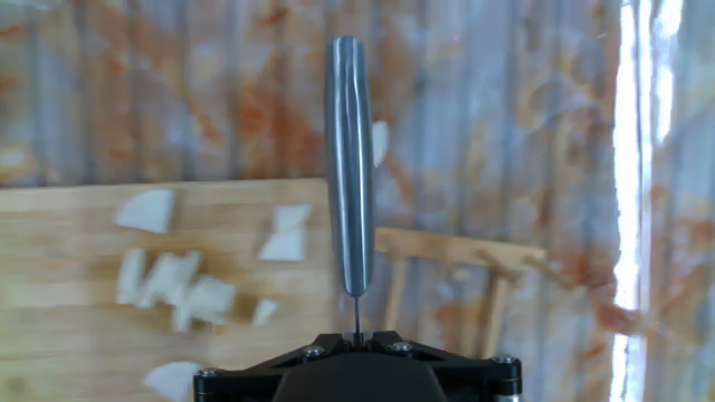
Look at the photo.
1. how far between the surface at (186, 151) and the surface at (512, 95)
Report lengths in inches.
About 11 in, straight-line.
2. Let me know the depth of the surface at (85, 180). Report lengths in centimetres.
Its depth is about 43 cm.
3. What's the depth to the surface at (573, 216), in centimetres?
Around 47 cm.
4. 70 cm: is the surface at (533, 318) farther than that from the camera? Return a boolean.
False
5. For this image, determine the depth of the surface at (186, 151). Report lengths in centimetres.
Around 43 cm.
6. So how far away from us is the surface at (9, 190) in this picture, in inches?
I'd estimate 16 in.
